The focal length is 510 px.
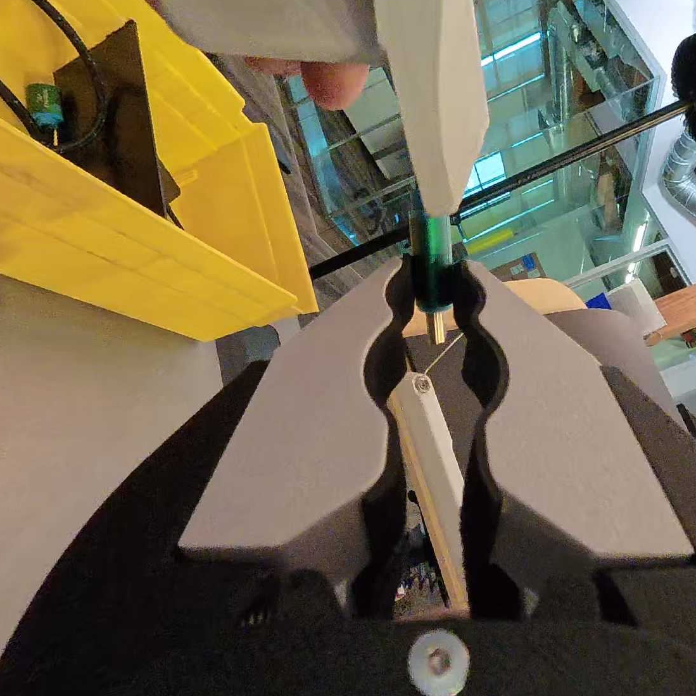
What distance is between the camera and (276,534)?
69 mm

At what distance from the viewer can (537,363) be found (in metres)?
0.090

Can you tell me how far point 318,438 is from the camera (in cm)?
8.2

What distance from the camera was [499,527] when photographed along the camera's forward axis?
0.227ft

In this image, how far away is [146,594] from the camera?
2.59 inches

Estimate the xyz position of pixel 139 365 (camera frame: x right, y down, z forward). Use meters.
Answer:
(-0.138, 0.011, 0.390)

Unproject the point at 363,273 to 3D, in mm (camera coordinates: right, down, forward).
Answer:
(185, -635, 4292)

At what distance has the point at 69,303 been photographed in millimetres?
355

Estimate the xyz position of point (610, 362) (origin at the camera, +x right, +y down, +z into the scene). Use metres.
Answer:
(0.250, 0.014, 0.445)

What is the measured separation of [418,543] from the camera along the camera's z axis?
1.509ft

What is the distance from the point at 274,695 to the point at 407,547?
0.352 metres

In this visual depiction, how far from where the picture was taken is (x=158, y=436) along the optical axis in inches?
14.92

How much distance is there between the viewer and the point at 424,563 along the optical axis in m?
0.468
